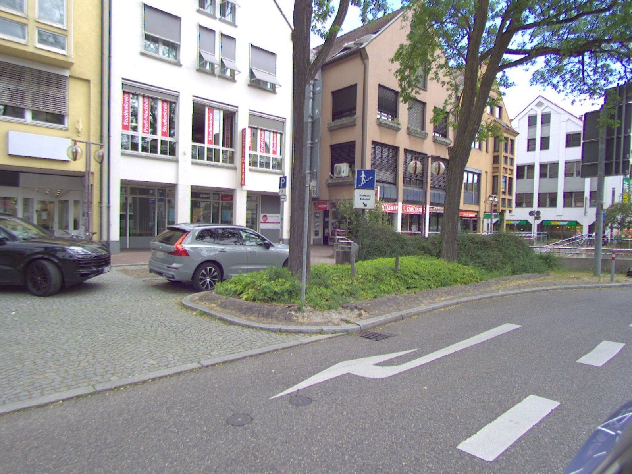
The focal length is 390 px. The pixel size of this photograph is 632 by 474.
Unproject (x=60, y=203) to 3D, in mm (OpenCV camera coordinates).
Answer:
(-11933, -1492, 17765)

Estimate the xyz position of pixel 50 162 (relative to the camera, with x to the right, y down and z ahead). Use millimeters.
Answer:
(-9970, -2703, 14197)

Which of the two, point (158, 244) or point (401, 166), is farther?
point (401, 166)

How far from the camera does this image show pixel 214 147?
1902 centimetres

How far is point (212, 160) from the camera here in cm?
1898

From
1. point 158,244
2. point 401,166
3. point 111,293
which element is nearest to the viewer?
point 111,293

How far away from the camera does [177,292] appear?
368 inches

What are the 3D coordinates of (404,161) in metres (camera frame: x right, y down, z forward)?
(5.61, -4.62, 25.45)

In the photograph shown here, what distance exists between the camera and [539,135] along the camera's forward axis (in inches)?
1901

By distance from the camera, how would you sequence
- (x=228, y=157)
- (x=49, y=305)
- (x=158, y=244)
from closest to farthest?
(x=49, y=305) < (x=158, y=244) < (x=228, y=157)

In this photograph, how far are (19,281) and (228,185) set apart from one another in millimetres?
12095

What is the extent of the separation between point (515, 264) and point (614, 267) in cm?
485

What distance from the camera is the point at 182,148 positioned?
17700 millimetres

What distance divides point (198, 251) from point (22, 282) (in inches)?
148

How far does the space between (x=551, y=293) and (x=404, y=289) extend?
417 centimetres

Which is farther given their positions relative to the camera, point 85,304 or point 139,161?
point 139,161

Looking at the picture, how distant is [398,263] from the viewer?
9659mm

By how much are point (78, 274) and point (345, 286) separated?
5841 millimetres

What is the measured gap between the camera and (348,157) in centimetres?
2417

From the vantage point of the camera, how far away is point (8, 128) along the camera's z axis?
43.5ft

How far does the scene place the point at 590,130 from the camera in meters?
14.7

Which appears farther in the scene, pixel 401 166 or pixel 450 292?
pixel 401 166

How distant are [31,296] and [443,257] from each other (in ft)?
34.4
